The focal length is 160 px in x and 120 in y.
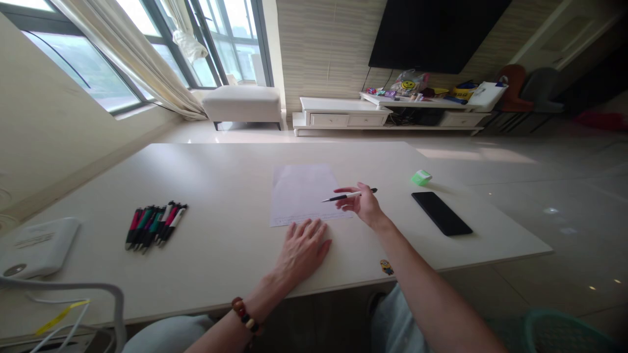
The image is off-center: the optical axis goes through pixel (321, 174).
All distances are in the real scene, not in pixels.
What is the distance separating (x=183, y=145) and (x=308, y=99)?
63.10 inches

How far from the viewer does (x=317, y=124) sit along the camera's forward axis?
1524mm

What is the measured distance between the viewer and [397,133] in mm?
1844

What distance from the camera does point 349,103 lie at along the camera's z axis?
1.69 meters

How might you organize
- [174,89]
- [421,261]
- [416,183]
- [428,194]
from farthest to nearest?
[174,89]
[416,183]
[428,194]
[421,261]

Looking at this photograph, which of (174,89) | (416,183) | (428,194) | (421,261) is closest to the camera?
(421,261)

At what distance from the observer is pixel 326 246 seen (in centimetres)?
33.2

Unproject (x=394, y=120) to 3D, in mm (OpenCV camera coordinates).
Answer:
(840, -819, 1788)

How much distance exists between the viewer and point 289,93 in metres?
1.68

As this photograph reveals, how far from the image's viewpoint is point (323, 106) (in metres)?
1.55

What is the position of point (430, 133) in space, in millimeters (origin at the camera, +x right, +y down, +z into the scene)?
(1347, -667, 1921)

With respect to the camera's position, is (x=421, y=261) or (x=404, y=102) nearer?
(x=421, y=261)

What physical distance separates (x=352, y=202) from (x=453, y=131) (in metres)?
2.38

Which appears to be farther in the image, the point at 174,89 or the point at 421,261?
the point at 174,89

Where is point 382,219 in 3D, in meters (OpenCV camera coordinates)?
(0.118, 0.119, 0.301)

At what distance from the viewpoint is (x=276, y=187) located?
1.571 ft

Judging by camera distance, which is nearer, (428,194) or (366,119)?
(428,194)

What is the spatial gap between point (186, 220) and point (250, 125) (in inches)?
52.98

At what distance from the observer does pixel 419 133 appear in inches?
73.49

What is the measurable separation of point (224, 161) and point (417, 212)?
2.02m

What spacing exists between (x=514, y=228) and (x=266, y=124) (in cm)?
197.8

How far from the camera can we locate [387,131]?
1.81m

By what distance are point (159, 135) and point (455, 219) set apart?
236.3 cm
